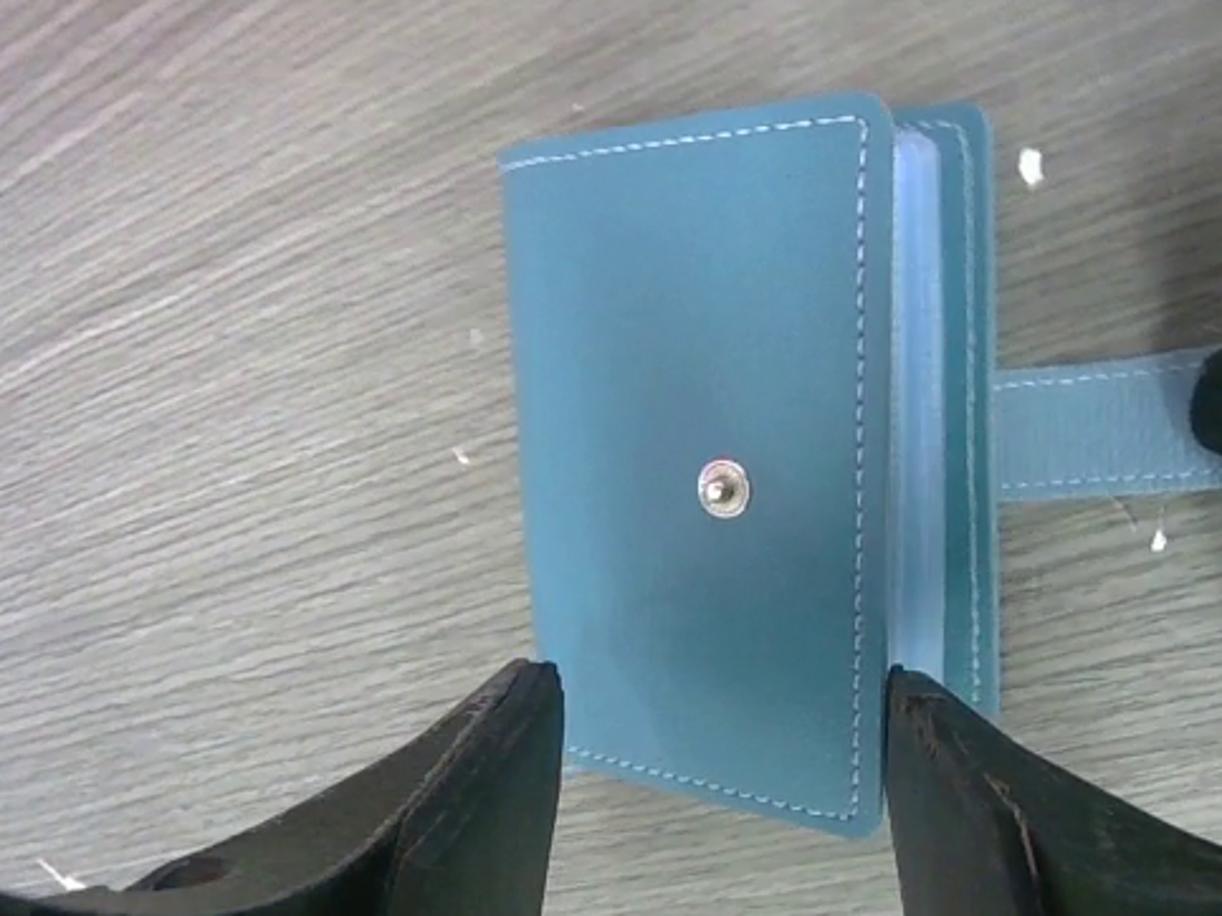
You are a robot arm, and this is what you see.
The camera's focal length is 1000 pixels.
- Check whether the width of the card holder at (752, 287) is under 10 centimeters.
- Yes
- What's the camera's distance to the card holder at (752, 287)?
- 14.0 centimeters
